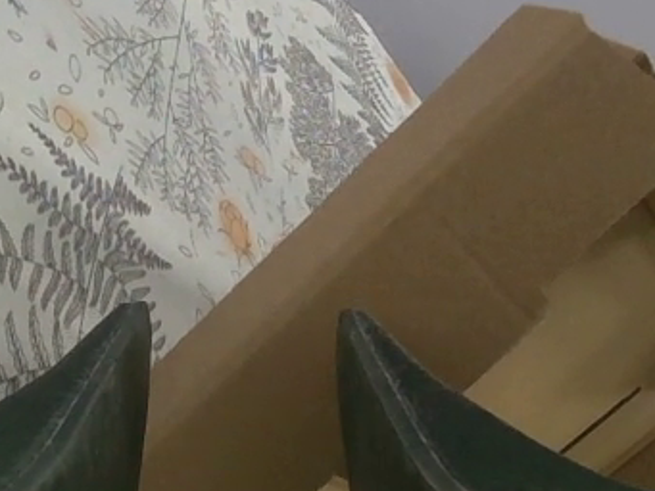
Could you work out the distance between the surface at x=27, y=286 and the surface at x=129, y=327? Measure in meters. 0.079 m
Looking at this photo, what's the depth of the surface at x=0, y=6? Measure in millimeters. 230 mm
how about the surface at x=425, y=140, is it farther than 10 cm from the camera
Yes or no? Yes
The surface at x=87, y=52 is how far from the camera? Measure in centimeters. 26.1 cm
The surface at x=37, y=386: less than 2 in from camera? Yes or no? No
